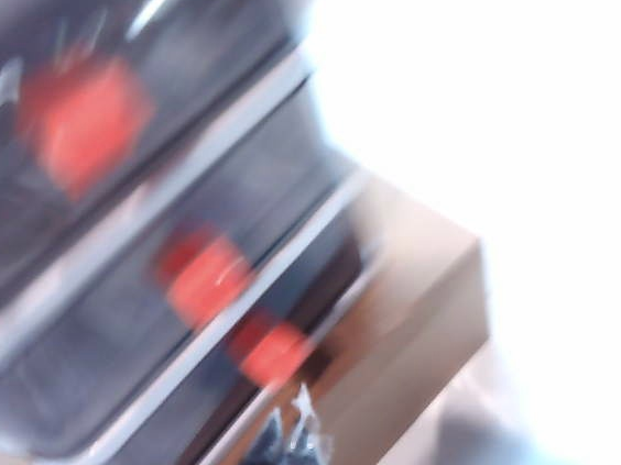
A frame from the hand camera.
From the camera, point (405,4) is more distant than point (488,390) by 25.1 centimeters.
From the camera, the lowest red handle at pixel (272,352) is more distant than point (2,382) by 4.6 centimeters.
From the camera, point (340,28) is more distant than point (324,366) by 32.4 centimeters.
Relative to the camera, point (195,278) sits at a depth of 14.4 centimeters.
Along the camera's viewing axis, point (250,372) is 18.2 centimeters out.
